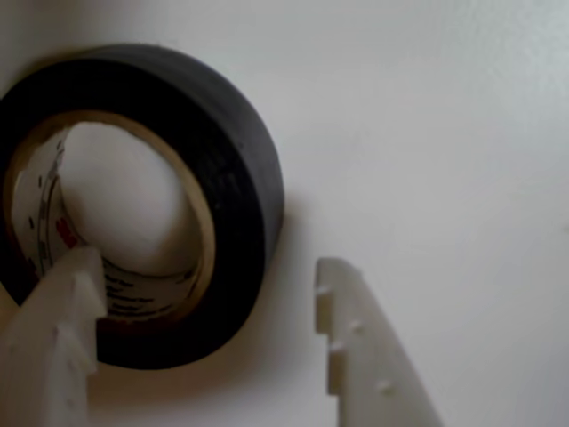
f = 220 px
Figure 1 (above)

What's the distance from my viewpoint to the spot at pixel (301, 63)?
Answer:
Around 8.3 cm.
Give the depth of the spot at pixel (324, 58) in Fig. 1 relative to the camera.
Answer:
Around 8.2 cm.
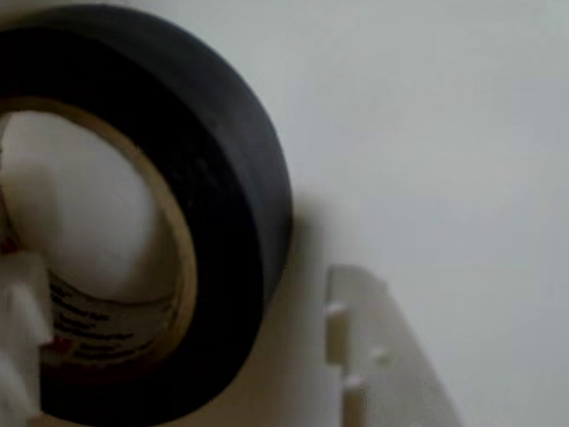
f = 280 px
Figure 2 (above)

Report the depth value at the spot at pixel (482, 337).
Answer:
Around 10.8 cm.
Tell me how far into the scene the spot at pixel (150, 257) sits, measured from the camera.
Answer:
Around 10.8 cm.
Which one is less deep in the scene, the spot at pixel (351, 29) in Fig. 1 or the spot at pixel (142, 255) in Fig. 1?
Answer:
The spot at pixel (351, 29) in Fig. 1.
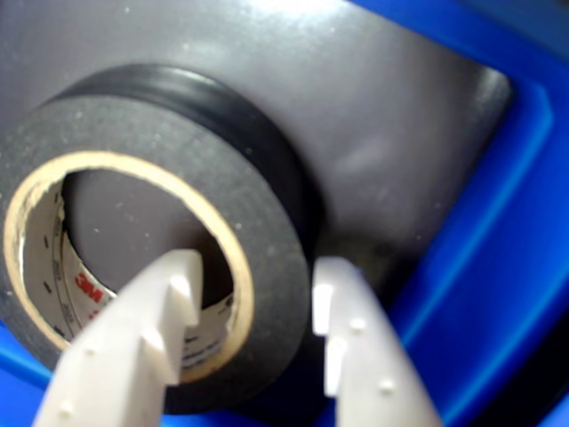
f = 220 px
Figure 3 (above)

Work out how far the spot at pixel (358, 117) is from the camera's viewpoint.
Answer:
Around 10.6 cm.
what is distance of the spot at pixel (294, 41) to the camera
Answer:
Around 10.0 cm.
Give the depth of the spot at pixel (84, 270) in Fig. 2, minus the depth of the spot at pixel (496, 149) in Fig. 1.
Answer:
2.4 cm.
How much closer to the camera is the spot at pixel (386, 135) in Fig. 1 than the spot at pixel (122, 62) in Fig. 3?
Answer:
2.1 cm.
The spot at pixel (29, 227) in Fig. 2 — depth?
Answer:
Around 10.7 cm.
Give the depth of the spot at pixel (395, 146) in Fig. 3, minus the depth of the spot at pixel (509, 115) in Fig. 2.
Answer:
2.2 cm.
